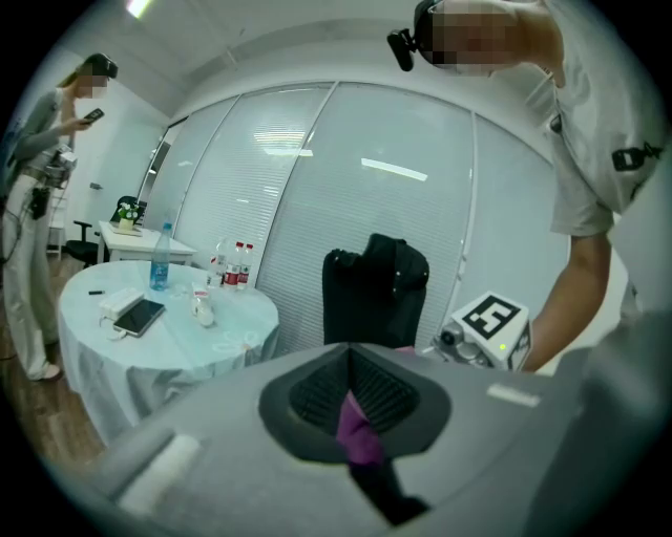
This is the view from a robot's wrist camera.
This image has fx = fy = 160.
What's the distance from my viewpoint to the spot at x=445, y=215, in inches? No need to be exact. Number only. 31
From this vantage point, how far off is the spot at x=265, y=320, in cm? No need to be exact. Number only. 52
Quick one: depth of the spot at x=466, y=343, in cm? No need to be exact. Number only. 14
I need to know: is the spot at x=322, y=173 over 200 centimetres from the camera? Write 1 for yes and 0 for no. 0
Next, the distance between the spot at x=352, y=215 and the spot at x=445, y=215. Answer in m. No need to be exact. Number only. 0.54
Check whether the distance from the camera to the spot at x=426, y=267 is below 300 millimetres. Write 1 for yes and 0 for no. 0
